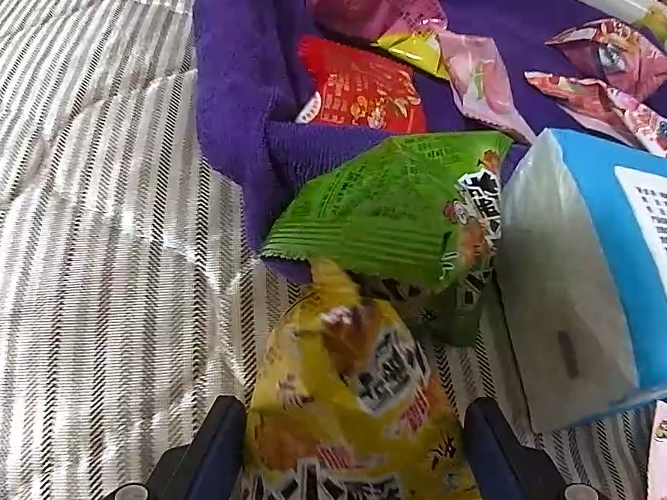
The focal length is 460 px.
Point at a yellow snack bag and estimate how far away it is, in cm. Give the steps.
Pixel: (353, 446)
Endpoints: (246, 432), (437, 379)
Size in the image = √((437 − 246)² + (432 − 379)²) = 198 px
Real size ≈ 4.8 cm
Depth = focal length × real size / size in the image = 460 × 4.8 / 198 = 11.2 cm
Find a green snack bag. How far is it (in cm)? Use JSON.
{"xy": [407, 216], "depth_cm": 11.1}
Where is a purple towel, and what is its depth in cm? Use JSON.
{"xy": [252, 16], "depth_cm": 16.2}
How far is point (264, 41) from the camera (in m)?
0.161
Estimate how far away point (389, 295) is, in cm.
11.6
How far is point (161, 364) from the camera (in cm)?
12.8
